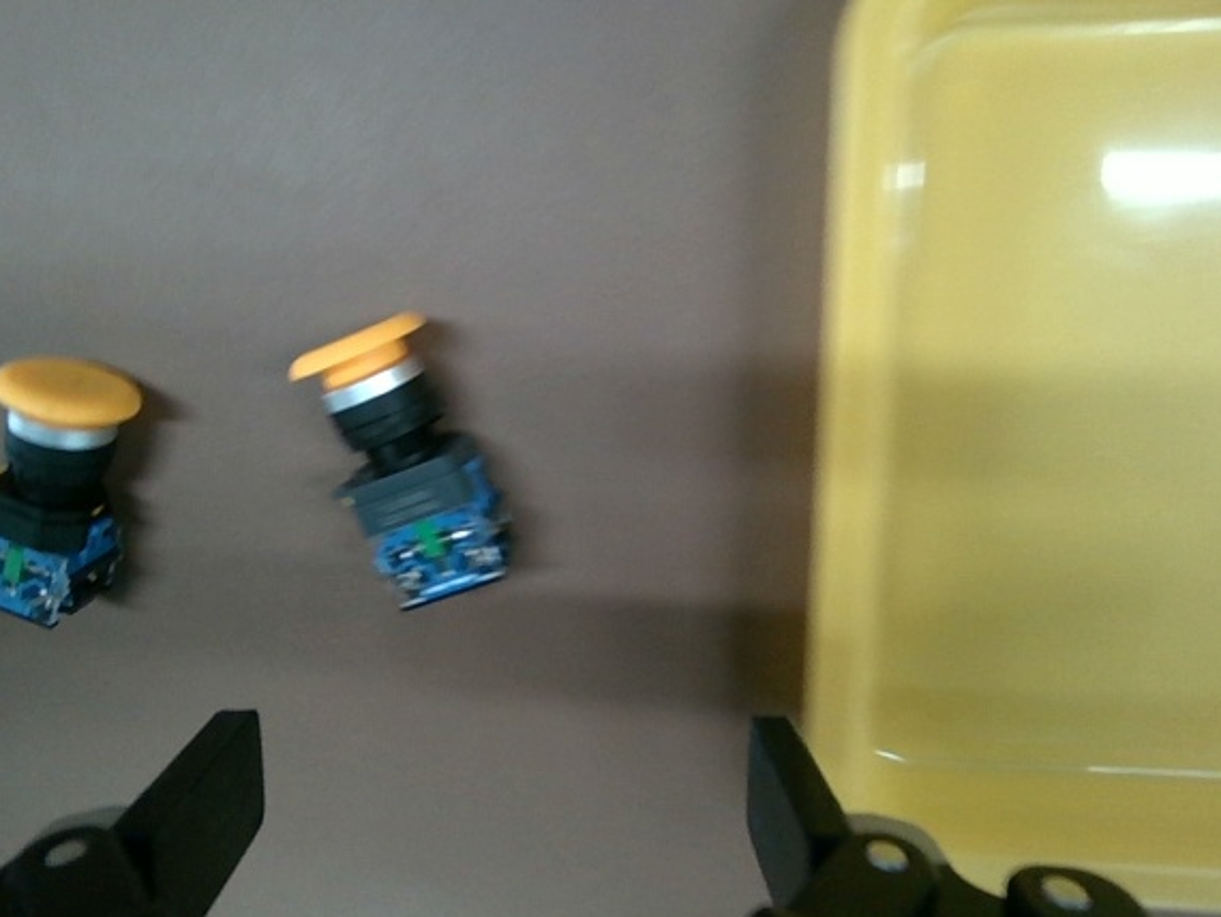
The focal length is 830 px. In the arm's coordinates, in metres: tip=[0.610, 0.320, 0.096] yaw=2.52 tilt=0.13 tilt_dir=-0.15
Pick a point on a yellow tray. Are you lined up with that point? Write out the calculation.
Yellow tray: at (1031, 598)
Spot straight below the gripper: (566, 566)
Gap right in the image ≈ 0.141 m
Gap up in the image ≈ -0.007 m
Image right, in the arm's axes = (cos(yaw), sin(yaw)) = (cos(2.52), sin(2.52)) = (-0.813, 0.582)
Image up, in the arm's axes = (-sin(yaw), cos(yaw)) = (-0.582, -0.813)
Move = gap right · image right + gap up · image up = 0.141 · (-0.813, 0.582) + (-0.007) · (-0.582, -0.813) = (-0.111, 0.088) m
Goal = tip + move = (0.610, 0.320) + (-0.111, 0.088) = (0.499, 0.408) m
Length of the move = √((-0.111)² + 0.088²) = 0.142 m
Lined up (within 0.02 m)? 0.142 ≥ 0.02, so no
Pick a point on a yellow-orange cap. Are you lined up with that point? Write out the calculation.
Yellow-orange cap: at (52, 391)
Spot straight below the gripper: (566, 566)
Gap right in the image ≈ -0.148 m
Gap up in the image ≈ 0.059 m
Image right, in the arm's axes = (cos(yaw), sin(yaw)) = (cos(2.52), sin(2.52)) = (-0.813, 0.582)
Image up, in the arm's axes = (-sin(yaw), cos(yaw)) = (-0.582, -0.813)
Move = gap right · image right + gap up · image up = -0.148 · (-0.813, 0.582) + 0.059 · (-0.582, -0.813) = (0.086, -0.134) m
Goal = tip + move = (0.610, 0.320) + (0.086, -0.134) = (0.696, 0.186) m
Length of the move = √(0.086² + (-0.134)²) = 0.159 m
Lined up (within 0.02 m)? 0.159 ≥ 0.02, so no
